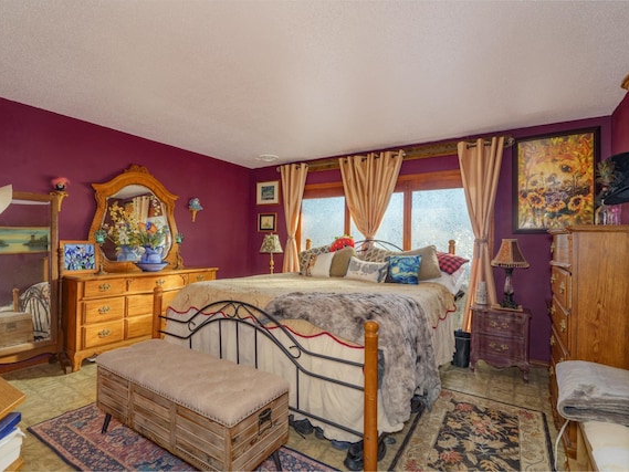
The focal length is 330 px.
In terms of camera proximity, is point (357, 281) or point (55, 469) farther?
point (357, 281)

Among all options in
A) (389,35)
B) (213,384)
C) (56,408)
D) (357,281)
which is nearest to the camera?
(213,384)

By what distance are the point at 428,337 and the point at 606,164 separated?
5.56 ft

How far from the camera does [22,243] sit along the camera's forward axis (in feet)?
10.3

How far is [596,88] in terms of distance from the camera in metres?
2.72

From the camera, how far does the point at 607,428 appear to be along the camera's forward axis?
1.38 m

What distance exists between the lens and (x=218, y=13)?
1.86 m

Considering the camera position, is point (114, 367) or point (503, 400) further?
point (503, 400)

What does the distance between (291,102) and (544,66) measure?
6.54ft

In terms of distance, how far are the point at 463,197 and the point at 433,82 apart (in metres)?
1.87

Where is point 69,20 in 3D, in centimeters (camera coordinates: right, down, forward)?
(-146, -128, 194)

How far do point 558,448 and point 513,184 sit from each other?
8.63ft

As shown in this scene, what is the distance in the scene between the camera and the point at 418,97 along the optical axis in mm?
2894

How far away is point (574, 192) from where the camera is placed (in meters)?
3.40

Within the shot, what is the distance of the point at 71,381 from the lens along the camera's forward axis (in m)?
2.96

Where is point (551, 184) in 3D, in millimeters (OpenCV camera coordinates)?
(2548, -560, 3518)

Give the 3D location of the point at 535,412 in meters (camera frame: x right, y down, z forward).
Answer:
(1.66, 1.33, 2.45)

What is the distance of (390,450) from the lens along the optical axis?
200 cm

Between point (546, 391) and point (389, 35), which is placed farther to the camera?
point (546, 391)

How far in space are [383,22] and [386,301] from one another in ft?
5.70

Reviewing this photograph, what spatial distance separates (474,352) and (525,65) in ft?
8.27

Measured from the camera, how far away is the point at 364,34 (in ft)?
6.60

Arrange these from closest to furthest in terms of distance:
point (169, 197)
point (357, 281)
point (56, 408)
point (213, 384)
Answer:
point (213, 384), point (56, 408), point (357, 281), point (169, 197)
